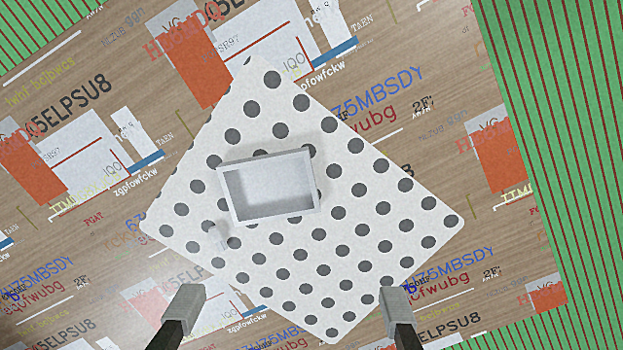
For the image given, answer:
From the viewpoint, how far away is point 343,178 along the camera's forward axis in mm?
369

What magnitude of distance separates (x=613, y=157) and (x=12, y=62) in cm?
220.9

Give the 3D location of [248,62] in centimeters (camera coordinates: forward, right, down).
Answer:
(32.5, -6.8, -12.2)

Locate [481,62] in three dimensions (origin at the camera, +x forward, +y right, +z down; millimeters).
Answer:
(322, 183, -121)

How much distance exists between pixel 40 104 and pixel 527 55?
4.197ft

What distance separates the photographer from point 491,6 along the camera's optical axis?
96.4 cm

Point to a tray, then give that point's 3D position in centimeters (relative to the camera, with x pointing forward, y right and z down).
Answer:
[270,187], at (37.1, -5.1, 1.5)

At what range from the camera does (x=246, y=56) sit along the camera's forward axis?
32.3 cm

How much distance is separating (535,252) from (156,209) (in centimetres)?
50.5

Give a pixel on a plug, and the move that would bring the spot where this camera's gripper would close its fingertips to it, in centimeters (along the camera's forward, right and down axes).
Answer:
(218, 237), offset (25.1, -11.1, 2.8)

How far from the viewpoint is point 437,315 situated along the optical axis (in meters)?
0.440

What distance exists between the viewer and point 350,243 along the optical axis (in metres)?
0.400

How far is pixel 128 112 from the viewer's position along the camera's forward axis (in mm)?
345

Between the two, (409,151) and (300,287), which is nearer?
(409,151)

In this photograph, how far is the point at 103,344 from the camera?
46.8 centimetres

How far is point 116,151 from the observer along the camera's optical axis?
0.361m

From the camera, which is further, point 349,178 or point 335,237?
point 335,237

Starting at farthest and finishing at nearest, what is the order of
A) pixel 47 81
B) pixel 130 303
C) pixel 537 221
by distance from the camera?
pixel 130 303, pixel 537 221, pixel 47 81

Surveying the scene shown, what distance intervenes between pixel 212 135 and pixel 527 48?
1.130 meters
